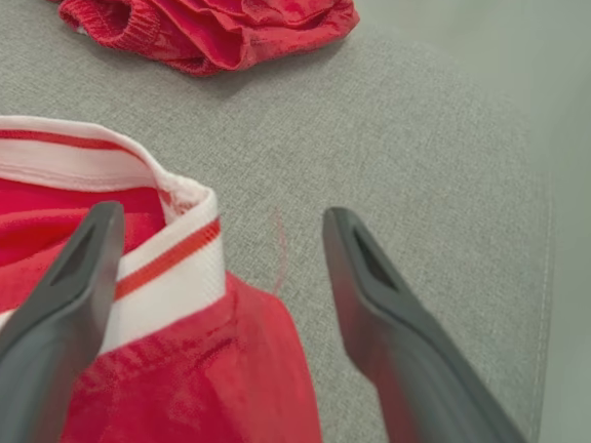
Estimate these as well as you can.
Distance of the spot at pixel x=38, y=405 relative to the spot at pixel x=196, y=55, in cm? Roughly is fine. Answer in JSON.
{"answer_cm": 22}
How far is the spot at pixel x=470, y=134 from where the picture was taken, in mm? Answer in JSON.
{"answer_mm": 325}
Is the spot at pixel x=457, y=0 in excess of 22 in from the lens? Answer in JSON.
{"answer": true}
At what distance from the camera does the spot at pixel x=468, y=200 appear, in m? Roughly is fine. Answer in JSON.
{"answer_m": 0.28}
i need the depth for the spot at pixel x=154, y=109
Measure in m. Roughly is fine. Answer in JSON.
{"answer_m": 0.23}
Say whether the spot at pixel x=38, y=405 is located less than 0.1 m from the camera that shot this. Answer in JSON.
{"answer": true}
